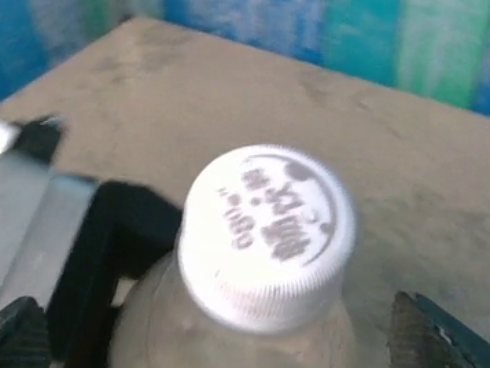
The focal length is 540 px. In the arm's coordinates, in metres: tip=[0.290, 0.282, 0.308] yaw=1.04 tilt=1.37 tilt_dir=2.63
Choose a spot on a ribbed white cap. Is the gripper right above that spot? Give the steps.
Ribbed white cap: at (268, 232)
Where the gripper would land: (218, 323)
Gap right in the picture: about 0.010 m
Gap up in the picture: about 0.005 m
Picture right, in the arm's axes = (cos(yaw), sin(yaw)) = (cos(1.04), sin(1.04)) = (0.506, 0.862)
Picture up, in the arm's axes = (-sin(yaw), cos(yaw)) = (-0.862, 0.506)
Move = gap right * picture right + gap up * picture up = 0.010 * (0.506, 0.862) + 0.005 * (-0.862, 0.506) = (0.001, 0.011) m
Target = tip + move = (0.290, 0.282) + (0.001, 0.011) = (0.291, 0.293) m
Length of the move = sqrt(0.001^2 + 0.011^2) = 0.011 m
Lined up (within 0.02 m)? 0.011 < 0.02, so yes
